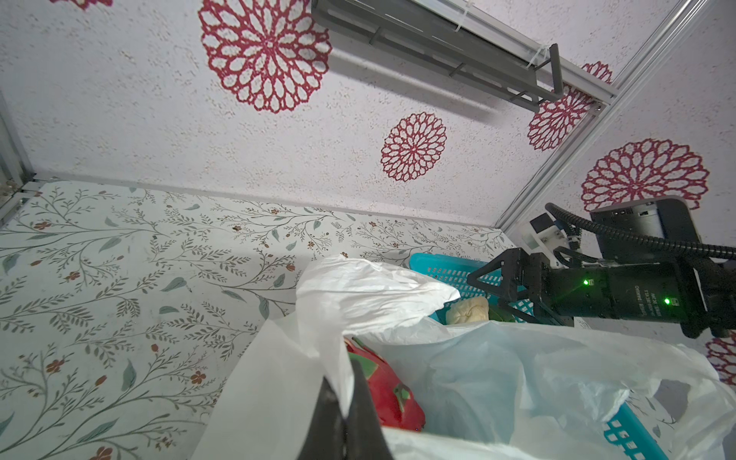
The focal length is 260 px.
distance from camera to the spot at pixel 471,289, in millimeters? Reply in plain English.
The spot at pixel 471,289 appears at a camera distance of 488mm.
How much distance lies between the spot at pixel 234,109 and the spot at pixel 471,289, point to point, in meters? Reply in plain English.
The distance of the spot at pixel 234,109 from the spot at pixel 471,289 is about 0.546m.
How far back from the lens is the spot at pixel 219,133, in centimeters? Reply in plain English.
The range from the camera to the spot at pixel 219,133 is 49.7cm.
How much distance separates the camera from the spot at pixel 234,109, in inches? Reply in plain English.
The z-distance from the camera to the spot at pixel 234,109 is 18.8in.
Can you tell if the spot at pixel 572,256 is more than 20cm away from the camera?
Yes
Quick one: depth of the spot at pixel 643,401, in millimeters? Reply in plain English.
From the lens, the spot at pixel 643,401 is about 510mm away.
